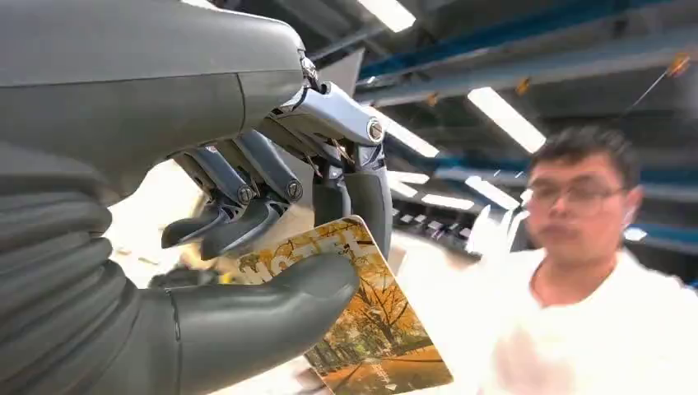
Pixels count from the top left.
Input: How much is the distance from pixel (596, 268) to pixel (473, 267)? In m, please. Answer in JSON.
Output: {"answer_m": 0.245}
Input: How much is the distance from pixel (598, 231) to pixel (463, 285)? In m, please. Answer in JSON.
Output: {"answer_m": 0.244}
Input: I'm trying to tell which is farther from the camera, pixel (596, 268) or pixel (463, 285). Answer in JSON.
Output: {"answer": "pixel (596, 268)"}
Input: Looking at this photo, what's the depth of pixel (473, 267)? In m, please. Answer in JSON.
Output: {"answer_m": 0.466}
